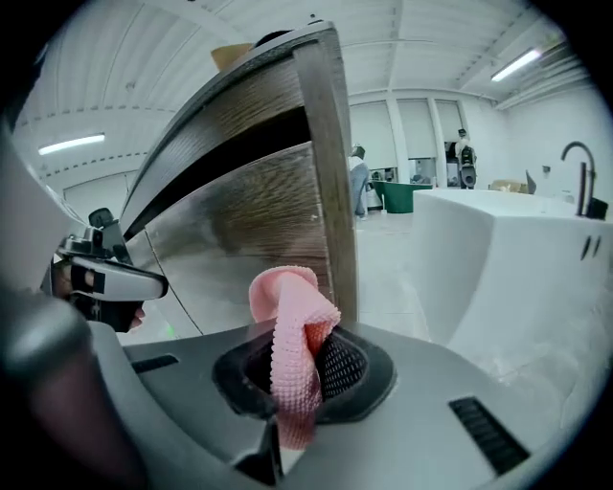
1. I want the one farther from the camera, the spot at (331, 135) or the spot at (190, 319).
the spot at (190, 319)
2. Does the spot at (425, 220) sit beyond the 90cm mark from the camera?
no
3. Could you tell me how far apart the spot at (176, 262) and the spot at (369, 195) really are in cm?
~324.2cm
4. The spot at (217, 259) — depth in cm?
~14.6cm
